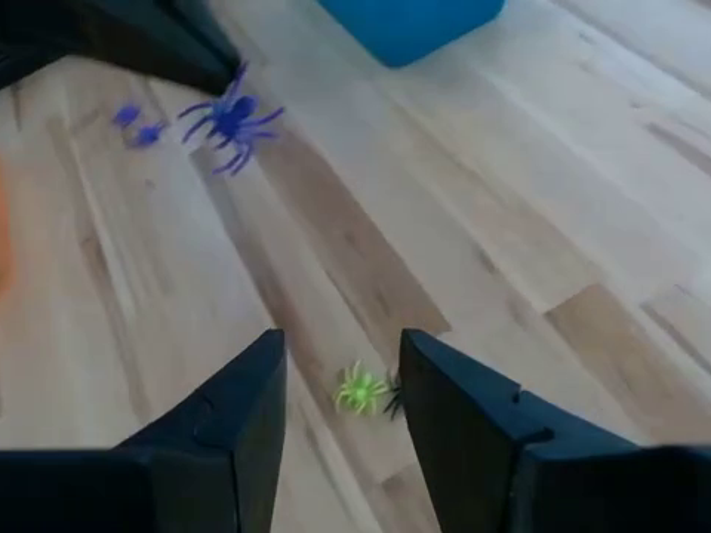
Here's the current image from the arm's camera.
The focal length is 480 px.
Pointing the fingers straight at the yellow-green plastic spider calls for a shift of 21 millimeters right and 101 millimeters down.
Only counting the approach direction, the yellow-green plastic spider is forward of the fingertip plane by 130 millimeters.
